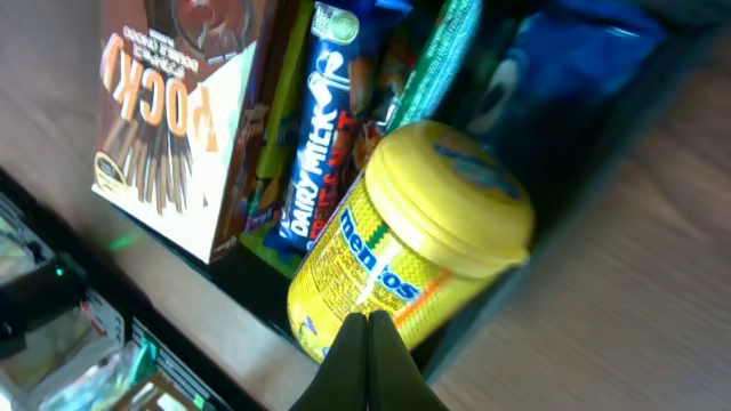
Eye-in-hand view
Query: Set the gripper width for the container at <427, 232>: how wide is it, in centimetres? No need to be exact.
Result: About 5 centimetres across.
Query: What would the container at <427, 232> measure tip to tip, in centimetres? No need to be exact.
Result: Estimated 10 centimetres.
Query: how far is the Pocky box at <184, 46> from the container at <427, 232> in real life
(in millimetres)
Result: 109 millimetres
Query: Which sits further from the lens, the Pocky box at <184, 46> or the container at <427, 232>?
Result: Looks like the Pocky box.
